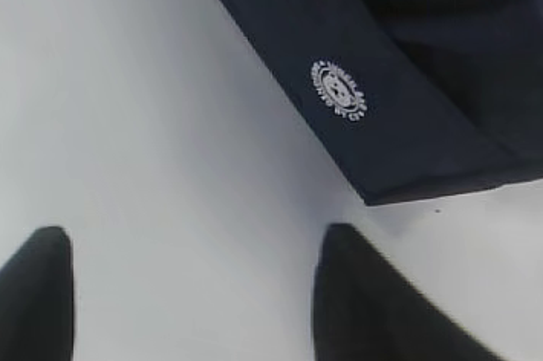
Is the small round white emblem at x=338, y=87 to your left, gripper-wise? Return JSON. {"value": false}
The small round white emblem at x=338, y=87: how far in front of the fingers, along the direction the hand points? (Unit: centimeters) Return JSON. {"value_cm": 21.5}
